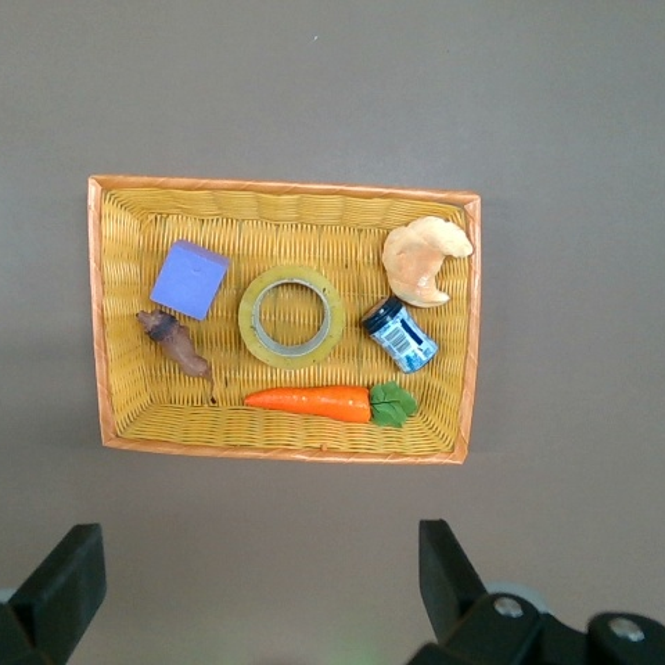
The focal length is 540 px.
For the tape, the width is 113 mm.
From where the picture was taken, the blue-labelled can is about 570 mm away.
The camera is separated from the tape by 581 mm.
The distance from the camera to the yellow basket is 596 mm.
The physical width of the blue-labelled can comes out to 43 mm.
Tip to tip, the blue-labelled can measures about 81 mm.
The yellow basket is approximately 396 mm in width.
